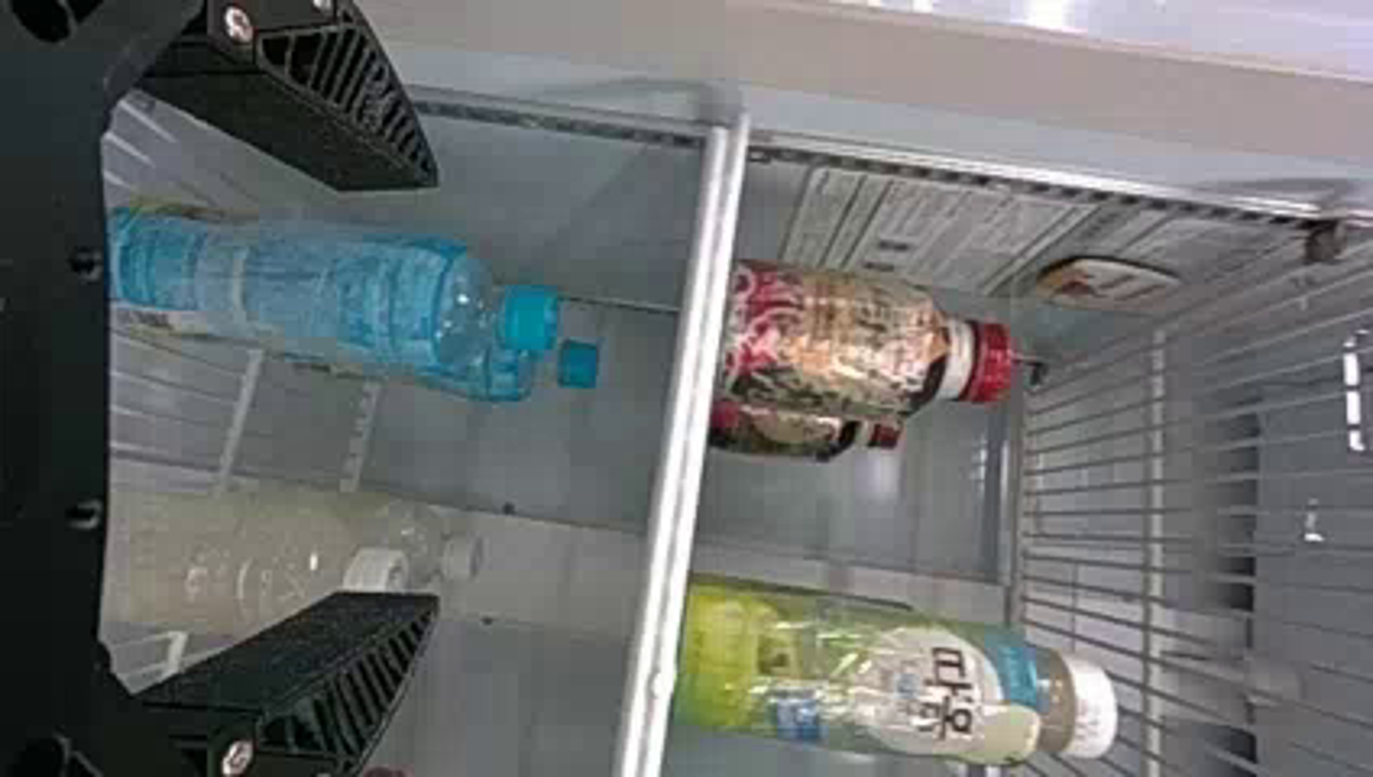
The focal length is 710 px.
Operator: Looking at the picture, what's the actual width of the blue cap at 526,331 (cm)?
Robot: 2.6
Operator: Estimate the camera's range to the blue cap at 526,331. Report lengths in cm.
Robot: 32.3
